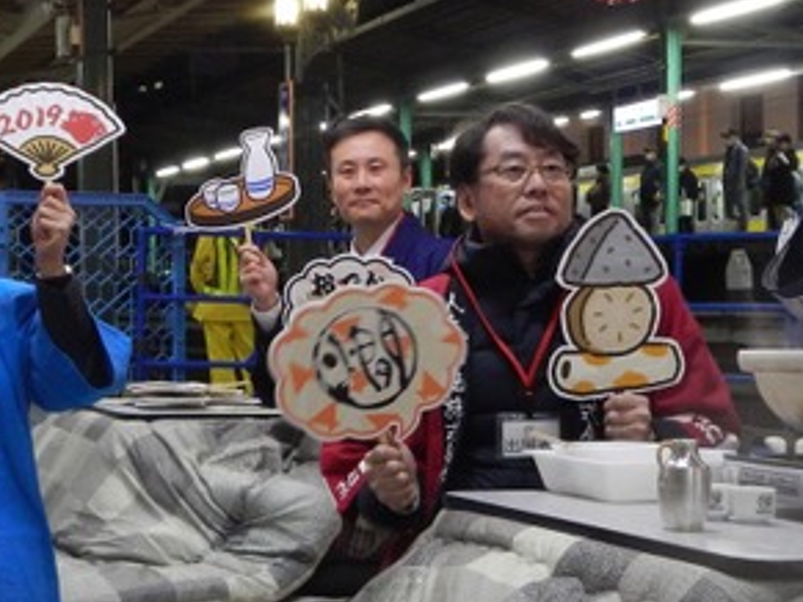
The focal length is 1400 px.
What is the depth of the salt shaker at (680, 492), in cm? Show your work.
Edge pixels: (684, 440), (684, 532)
Actual span ≈ 11.7 cm
Span in the image = 532 - 440 = 92 px
Depth = focal length * actual span / span in the image = 1400 * 11.7 / 92 = 178.0 cm
